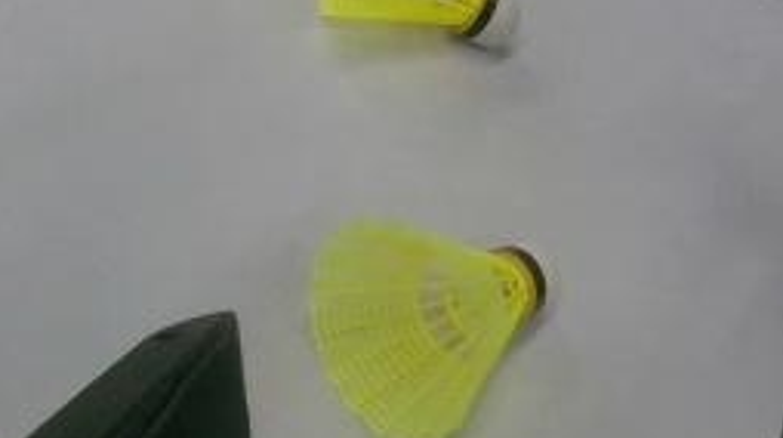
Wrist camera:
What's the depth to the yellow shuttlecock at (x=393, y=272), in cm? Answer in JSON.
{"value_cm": 20.1}
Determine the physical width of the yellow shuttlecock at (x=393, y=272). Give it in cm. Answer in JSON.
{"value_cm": 6.0}
